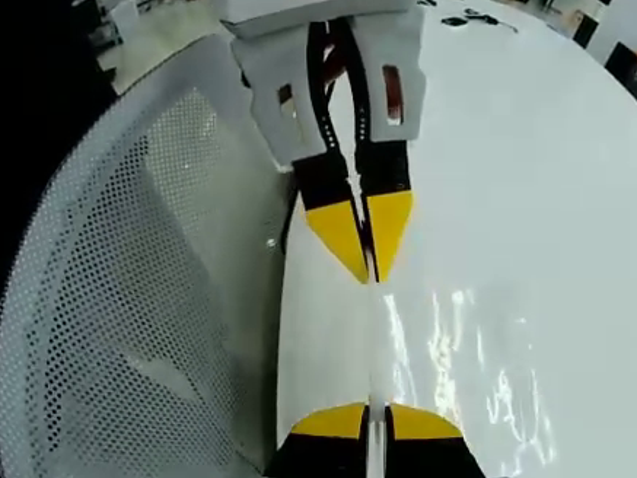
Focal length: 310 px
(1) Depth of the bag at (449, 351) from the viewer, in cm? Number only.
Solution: 21.4
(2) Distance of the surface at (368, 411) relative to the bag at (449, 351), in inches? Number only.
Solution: 5.7
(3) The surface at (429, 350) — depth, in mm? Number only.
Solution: 215
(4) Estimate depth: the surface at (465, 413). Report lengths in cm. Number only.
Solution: 18.6
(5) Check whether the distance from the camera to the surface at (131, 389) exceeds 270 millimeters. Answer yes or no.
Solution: No
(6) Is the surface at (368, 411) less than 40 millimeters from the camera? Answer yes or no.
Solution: No
